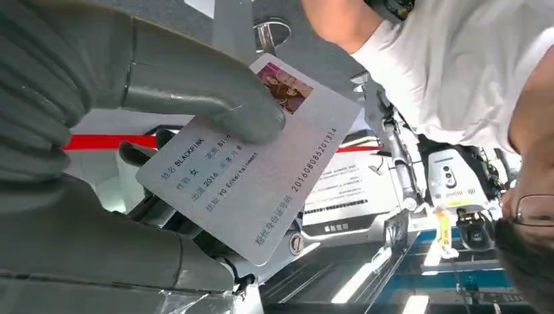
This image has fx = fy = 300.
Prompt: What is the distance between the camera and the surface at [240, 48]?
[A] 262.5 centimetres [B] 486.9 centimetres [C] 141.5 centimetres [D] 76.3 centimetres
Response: [C] 141.5 centimetres

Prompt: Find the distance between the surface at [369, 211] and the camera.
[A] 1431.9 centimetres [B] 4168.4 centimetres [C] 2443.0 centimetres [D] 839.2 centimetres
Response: [D] 839.2 centimetres

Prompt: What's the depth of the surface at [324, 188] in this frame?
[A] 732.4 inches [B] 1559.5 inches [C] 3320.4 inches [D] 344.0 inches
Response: [D] 344.0 inches

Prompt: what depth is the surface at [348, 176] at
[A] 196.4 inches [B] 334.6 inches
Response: [B] 334.6 inches

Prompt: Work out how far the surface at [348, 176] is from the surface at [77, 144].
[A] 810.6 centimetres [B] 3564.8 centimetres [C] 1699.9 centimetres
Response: [A] 810.6 centimetres

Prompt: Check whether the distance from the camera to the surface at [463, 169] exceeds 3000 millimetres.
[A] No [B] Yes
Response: [A] No

